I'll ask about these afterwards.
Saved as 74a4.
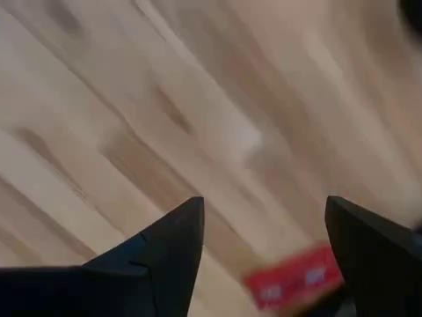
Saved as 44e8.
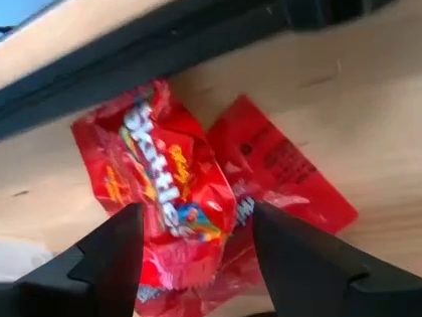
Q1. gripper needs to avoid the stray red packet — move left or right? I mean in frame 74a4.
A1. left

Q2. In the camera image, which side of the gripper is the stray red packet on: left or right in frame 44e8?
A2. left

